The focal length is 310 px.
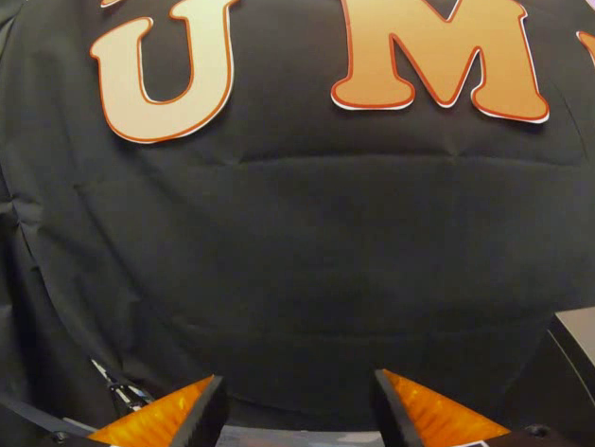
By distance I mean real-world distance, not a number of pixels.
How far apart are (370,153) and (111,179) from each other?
48.6 centimetres

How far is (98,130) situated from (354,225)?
21.21 inches

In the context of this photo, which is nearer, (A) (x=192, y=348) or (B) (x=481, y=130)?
(B) (x=481, y=130)

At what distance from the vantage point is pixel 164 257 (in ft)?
1.82

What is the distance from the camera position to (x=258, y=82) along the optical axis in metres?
0.42

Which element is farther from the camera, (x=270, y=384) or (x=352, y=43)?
(x=270, y=384)

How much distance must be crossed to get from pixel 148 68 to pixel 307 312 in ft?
1.96

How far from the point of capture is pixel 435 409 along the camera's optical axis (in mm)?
92

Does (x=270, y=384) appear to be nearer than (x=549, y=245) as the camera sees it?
No

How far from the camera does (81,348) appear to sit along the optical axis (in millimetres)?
602

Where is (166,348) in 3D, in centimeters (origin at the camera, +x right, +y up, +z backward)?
(-34.0, -35.8, -66.3)

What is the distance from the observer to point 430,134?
0.41 metres

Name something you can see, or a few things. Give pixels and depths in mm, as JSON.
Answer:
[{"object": "black cloth wall", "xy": [293, 249], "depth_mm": 500}]

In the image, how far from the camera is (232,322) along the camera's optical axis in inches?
22.62

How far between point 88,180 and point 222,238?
34.7 cm

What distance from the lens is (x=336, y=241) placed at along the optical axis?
48.3 centimetres

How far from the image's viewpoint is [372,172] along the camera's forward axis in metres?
0.44

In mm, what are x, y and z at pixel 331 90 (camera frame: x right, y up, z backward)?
(48, 224, -403)
